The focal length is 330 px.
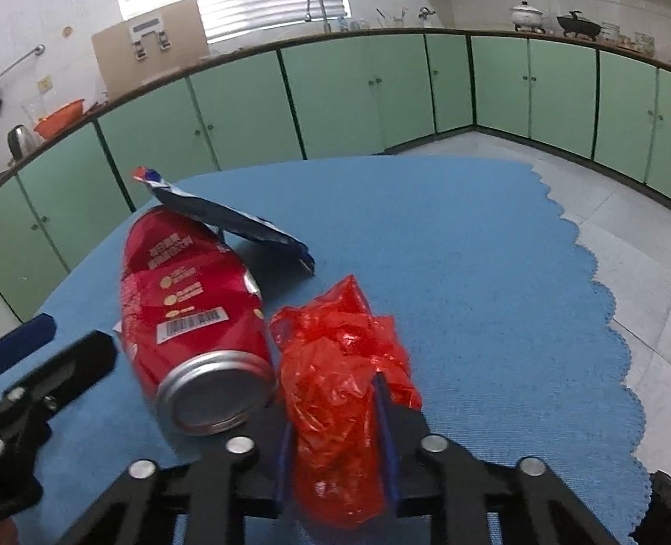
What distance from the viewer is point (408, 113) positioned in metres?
1.771

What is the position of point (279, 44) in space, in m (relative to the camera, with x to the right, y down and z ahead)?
(-0.260, -1.072, 1.243)

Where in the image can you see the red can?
(192, 309)

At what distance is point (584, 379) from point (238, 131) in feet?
5.096

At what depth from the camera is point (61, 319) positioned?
25.6cm

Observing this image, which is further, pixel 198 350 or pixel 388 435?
pixel 198 350

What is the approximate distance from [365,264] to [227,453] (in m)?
0.170

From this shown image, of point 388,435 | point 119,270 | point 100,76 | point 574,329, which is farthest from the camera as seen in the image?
point 100,76

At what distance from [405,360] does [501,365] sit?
0.183 ft

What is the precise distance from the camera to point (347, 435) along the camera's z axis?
0.292ft

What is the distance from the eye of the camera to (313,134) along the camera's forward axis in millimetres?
1570

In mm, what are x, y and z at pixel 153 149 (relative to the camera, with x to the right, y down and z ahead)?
(-794, -553, 1207)

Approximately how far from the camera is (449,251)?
0.699 feet

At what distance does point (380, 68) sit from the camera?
1.529m

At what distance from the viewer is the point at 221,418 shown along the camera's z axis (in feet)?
0.402

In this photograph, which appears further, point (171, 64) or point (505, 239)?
point (171, 64)

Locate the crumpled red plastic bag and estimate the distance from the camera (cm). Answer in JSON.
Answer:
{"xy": [341, 362], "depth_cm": 10.7}

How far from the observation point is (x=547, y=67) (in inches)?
52.86

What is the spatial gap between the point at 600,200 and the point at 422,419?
1.719 metres
